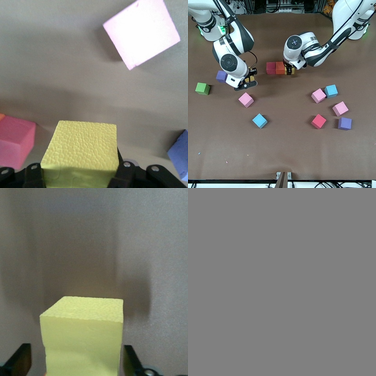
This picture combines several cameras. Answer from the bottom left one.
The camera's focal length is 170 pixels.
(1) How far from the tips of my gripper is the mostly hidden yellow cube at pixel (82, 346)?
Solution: 4.9 cm.
